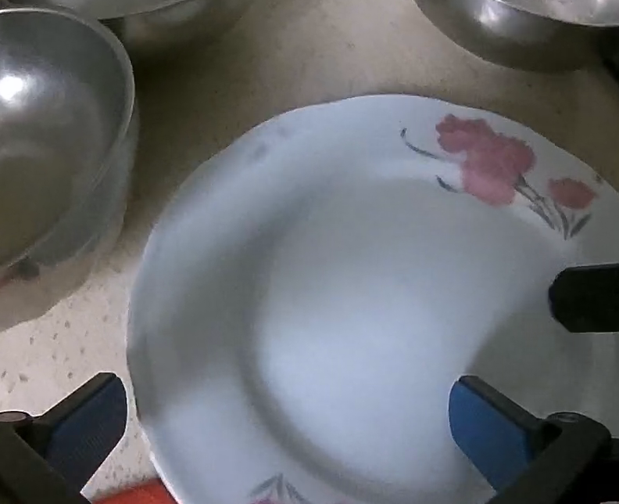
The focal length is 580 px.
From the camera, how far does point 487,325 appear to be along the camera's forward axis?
17.5cm

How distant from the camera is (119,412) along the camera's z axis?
0.13 m

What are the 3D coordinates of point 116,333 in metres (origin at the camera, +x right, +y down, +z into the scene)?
(-0.061, 0.026, 0.177)

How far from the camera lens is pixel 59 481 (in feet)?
0.25

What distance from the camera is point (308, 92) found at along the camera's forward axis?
23.4cm

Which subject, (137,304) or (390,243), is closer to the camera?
(137,304)

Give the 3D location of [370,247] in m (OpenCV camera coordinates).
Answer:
(0.020, -0.001, 0.188)

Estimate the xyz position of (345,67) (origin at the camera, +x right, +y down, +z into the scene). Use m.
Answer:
(0.016, -0.079, 0.243)

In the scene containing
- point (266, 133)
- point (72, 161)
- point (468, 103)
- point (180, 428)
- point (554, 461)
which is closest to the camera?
point (554, 461)

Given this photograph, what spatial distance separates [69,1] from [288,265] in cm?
14.8

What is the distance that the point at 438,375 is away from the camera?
0.17 metres

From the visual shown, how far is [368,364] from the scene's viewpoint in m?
0.17

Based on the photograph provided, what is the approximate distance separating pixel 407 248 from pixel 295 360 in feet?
0.17

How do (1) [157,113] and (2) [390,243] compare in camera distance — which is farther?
(1) [157,113]

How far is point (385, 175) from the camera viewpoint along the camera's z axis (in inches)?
7.90

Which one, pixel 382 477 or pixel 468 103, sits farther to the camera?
pixel 468 103

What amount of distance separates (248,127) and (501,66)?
111 millimetres

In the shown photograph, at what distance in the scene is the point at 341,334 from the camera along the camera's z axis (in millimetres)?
172

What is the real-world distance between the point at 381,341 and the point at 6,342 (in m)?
0.12

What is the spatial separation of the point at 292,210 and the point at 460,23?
0.10 m

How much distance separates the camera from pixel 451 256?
0.19 m

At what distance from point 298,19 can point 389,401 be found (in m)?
0.18

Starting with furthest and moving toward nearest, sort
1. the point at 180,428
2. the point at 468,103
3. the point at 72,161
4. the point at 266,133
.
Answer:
the point at 468,103 → the point at 266,133 → the point at 72,161 → the point at 180,428
